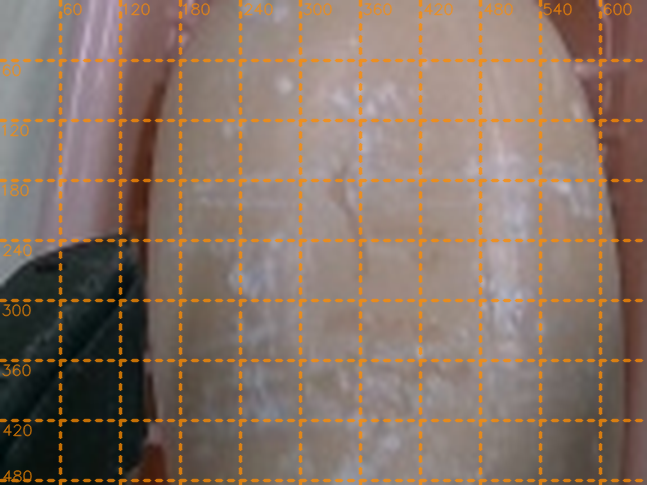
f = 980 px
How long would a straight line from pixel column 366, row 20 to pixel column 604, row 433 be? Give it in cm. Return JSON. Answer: {"answer_cm": 6}
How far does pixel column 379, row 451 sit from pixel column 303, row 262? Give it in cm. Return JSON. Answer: {"answer_cm": 2}
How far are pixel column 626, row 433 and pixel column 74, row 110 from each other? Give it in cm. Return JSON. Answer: {"answer_cm": 8}
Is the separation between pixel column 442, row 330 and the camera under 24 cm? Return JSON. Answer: {"answer": true}
